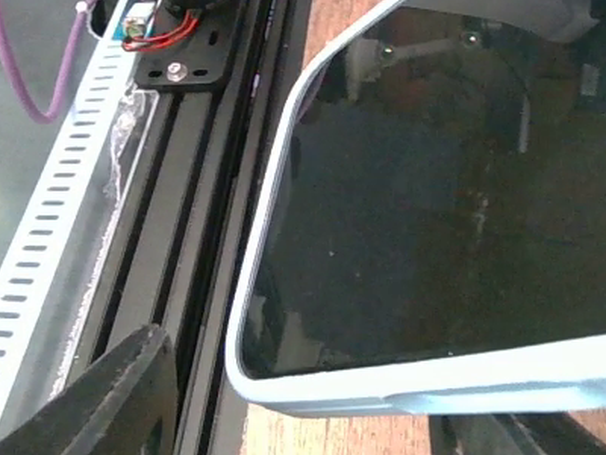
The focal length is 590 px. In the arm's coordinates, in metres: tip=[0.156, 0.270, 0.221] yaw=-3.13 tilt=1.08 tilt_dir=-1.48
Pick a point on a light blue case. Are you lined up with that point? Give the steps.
Light blue case: at (447, 381)
Going straight down, the gripper lands at: (302, 362)
Error right in the picture ≈ 0.020 m
Error up in the picture ≈ -0.011 m
Picture right, in the arm's axes = (cos(yaw), sin(yaw)) = (cos(-3.13), sin(-3.13)) = (-1.000, -0.012)
Picture up, in the arm's axes = (-sin(yaw), cos(yaw)) = (0.012, -1.000)
Move = error right * picture right + error up * picture up = 0.020 * (-1.000, -0.012) + (-0.011) * (0.012, -1.000) = (-0.020, 0.011) m
Goal = tip + move = (0.156, 0.270) + (-0.020, 0.011) = (0.136, 0.281) m
Distance to move = sqrt((-0.020)^2 + 0.011^2) = 0.023 m
Lined up (within 0.02 m)? 0.023 >= 0.02, so no
